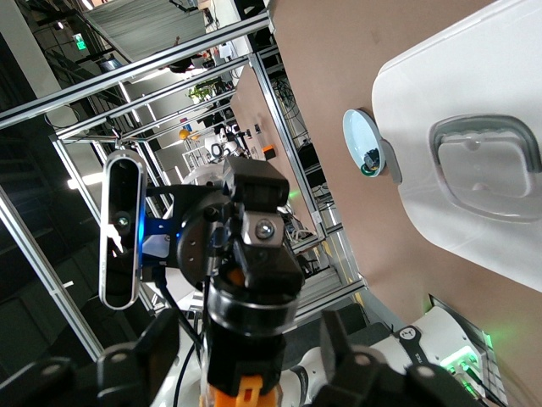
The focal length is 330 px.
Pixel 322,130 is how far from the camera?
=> around 118.1 centimeters
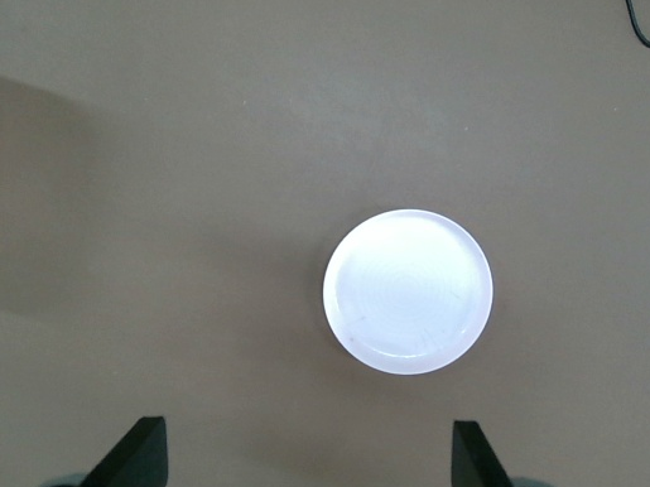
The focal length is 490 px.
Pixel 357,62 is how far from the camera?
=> around 52.2 centimeters
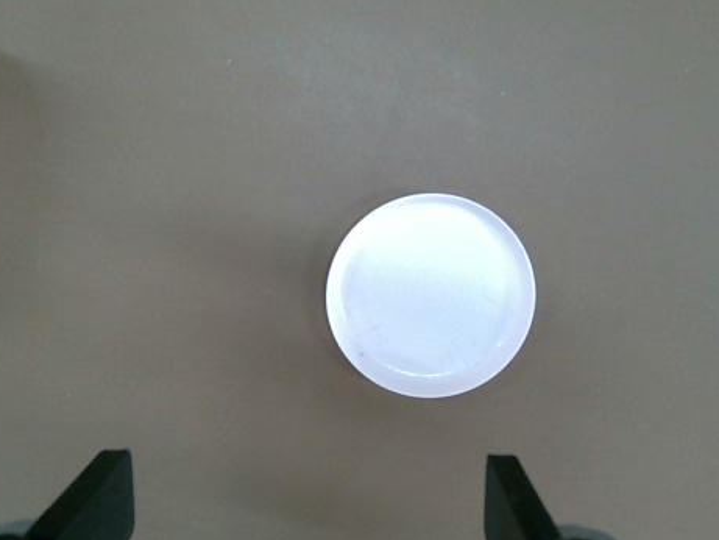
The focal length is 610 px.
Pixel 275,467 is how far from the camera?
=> around 58.6 centimeters
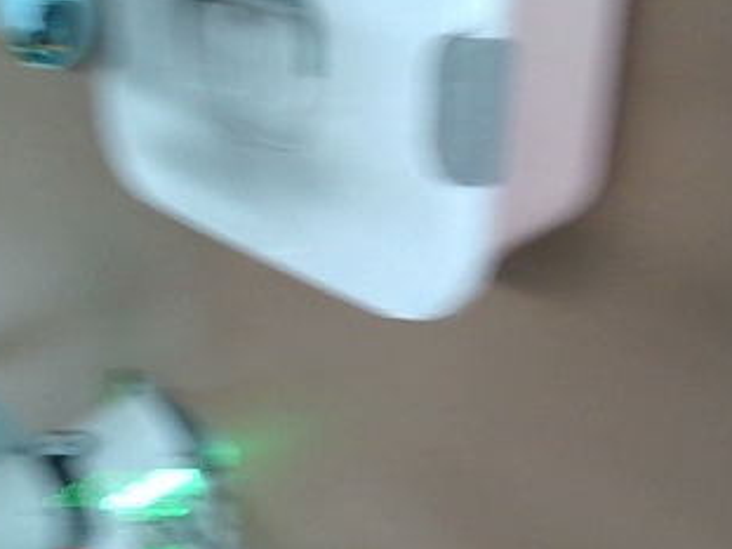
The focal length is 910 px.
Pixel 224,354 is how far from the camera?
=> around 89.7 centimeters
